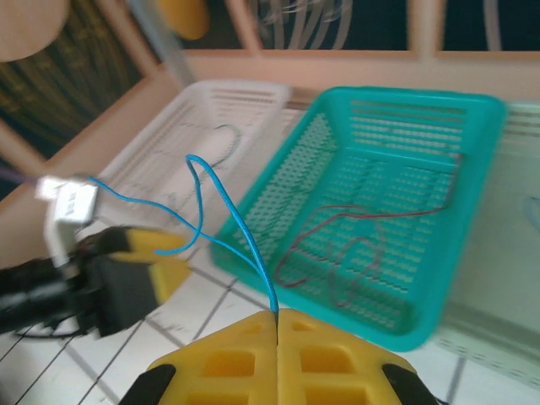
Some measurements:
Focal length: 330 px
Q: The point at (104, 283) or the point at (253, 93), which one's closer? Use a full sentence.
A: Between the point at (104, 283) and the point at (253, 93), the nearer to the camera turns out to be the point at (104, 283).
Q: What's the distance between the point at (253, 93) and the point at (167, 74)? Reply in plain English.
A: Straight-line distance, the point at (253, 93) to the point at (167, 74): 0.344 metres.
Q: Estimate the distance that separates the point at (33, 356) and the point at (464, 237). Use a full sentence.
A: Taking depth into account, the point at (33, 356) and the point at (464, 237) are 0.639 metres apart.
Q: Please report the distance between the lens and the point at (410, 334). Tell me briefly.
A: The camera depth at the point at (410, 334) is 0.282 metres.
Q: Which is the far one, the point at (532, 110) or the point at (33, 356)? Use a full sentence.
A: Of the pair the point at (532, 110) and the point at (33, 356), the one farther out is the point at (33, 356).
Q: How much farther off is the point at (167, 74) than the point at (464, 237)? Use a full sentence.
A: Measured from the camera, the point at (167, 74) sits behind the point at (464, 237) by 0.545 metres.
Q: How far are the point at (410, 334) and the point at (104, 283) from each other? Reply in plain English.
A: Straight-line distance, the point at (410, 334) to the point at (104, 283): 0.254 metres.
